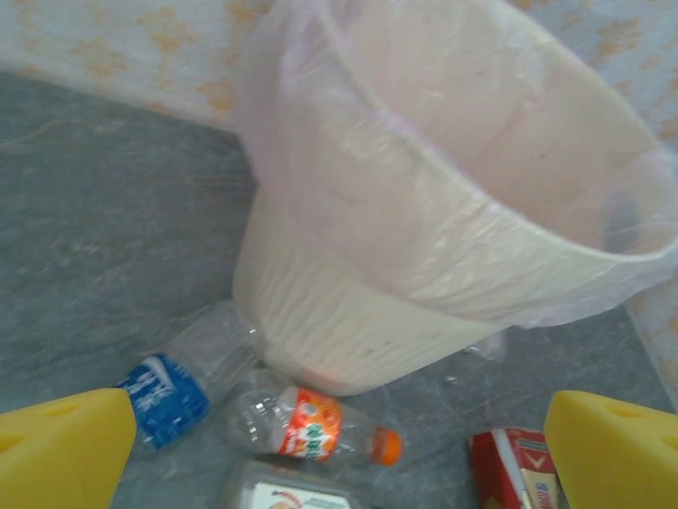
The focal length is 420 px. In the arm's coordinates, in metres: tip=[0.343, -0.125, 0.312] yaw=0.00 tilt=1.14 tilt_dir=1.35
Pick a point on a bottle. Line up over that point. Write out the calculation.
Bottle: pixel (273, 416)
Where the gripper would land: below the picture
Gap right in the picture ≈ 0.058 m
Gap up in the picture ≈ 0.068 m
Picture right, in the arm's axes = (cos(yaw), sin(yaw)) = (cos(0.00), sin(0.00)) = (1.000, 0.000)
Picture up, in the arm's axes = (-sin(yaw), cos(yaw)) = (0.000, 1.000)
Move = gap right × picture right + gap up × picture up = 0.058 × (1.000, 0.000) + 0.068 × (0.000, 1.000) = (0.058, 0.068) m
Goal = tip + move = (0.343, -0.125) + (0.058, 0.068) = (0.401, -0.057) m
Distance to move = √(0.058² + 0.068²) = 0.089 m
Lined up to begin with (within 0.02 m)? 0.089 ≥ 0.02, so no
